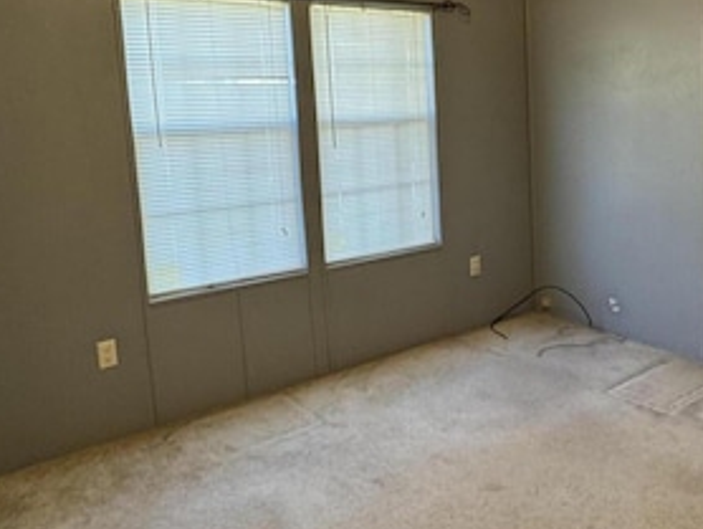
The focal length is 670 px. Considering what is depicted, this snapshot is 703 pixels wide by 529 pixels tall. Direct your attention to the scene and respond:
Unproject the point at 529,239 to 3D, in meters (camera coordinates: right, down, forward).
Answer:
(1.15, -0.17, 4.11)

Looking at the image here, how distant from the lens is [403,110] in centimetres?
353

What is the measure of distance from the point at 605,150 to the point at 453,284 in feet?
3.80

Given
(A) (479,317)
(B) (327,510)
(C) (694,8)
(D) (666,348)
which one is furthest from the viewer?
(A) (479,317)

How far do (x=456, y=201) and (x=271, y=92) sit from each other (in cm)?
124

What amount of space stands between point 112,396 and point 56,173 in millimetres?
948

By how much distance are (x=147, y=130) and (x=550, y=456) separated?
2.10 m

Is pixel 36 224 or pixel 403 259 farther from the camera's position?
pixel 403 259

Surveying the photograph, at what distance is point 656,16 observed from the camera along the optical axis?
9.95 ft

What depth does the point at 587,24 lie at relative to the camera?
341cm

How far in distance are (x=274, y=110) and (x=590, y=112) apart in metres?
1.74

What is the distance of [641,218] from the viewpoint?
3.38m

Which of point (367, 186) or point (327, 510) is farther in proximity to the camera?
point (367, 186)

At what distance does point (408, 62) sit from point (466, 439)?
195 cm

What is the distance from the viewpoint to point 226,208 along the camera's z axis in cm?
317

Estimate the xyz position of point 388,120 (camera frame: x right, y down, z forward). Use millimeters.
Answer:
(216, -785, 3494)

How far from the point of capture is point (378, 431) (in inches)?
114

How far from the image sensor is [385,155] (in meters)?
3.53

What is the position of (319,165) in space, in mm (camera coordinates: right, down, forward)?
(-133, -509, 3333)

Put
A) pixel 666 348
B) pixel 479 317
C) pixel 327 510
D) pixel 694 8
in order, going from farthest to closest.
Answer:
1. pixel 479 317
2. pixel 666 348
3. pixel 694 8
4. pixel 327 510

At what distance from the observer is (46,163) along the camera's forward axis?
9.06ft

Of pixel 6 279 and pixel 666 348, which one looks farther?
pixel 666 348

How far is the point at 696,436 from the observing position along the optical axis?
8.37 feet
